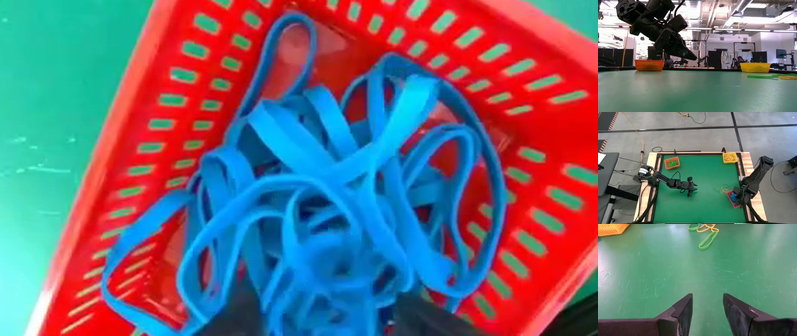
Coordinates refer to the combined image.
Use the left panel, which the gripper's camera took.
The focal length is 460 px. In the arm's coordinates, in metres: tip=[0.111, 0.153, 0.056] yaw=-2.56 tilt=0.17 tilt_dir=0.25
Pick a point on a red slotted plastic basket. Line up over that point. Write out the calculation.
Red slotted plastic basket: pixel (184, 74)
Where the gripper would land: (336, 285)
Offset right in the image ≈ -0.038 m
Offset up in the image ≈ 0.053 m
Image right, in the arm's axes = (cos(yaw), sin(yaw)) = (cos(-2.56), sin(-2.56)) = (-0.836, -0.549)
Image up, in the arm's axes = (-sin(yaw), cos(yaw)) = (0.549, -0.836)
Move = offset right × image right + offset up × image up = -0.038 × (-0.836, -0.549) + 0.053 × (0.549, -0.836) = (0.061, -0.023) m
Goal = tip + move = (0.111, 0.153) + (0.061, -0.023) = (0.172, 0.130) m
Distance to move = √(0.061² + (-0.023)²) = 0.065 m
Lined up to begin with (within 0.02 m)? 0.065 ≥ 0.02, so no
